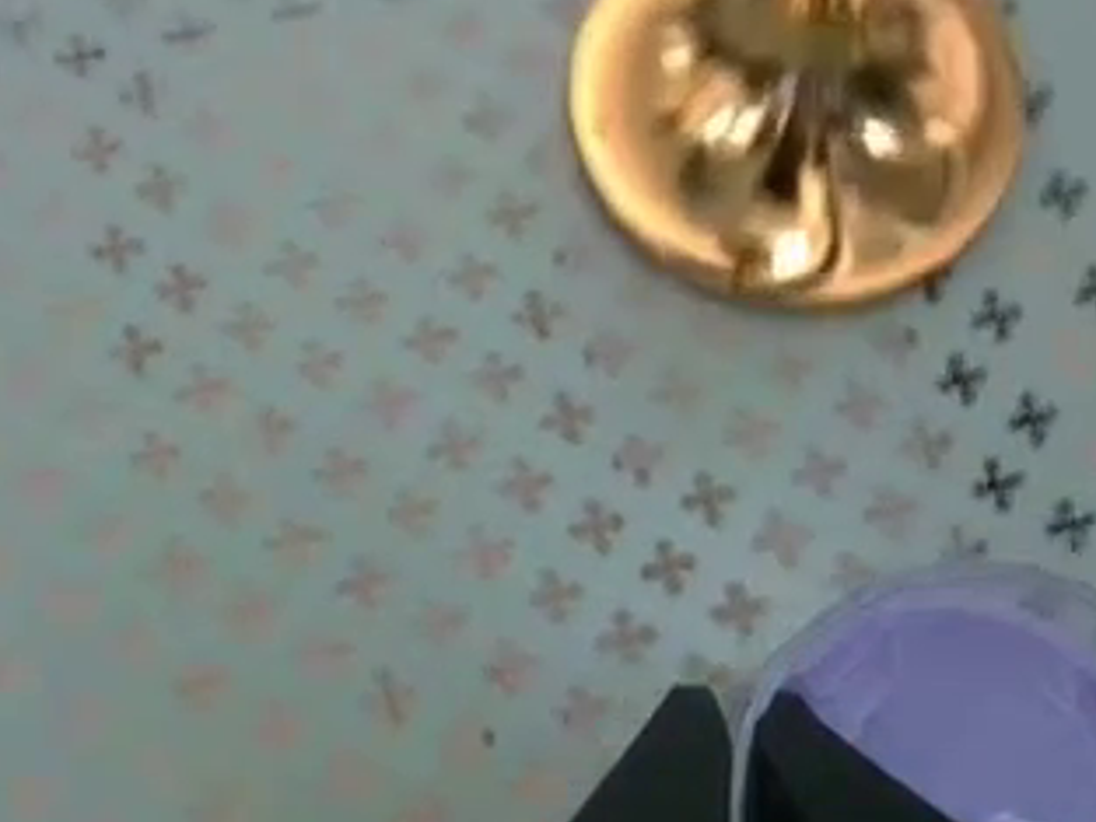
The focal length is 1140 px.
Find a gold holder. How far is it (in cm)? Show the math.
Pixel: (800, 106)
Endpoints: (572, 108), (1024, 108)
Apparent size = 1024 − 572 = 452 px
Real size ≈ 6.4 cm
Distance = focal length × real size / apparent size = 1140 × 6.4 / 452 = 16.1 cm
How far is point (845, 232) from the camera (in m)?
0.156
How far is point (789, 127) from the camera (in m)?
0.155
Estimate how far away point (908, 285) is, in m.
0.160
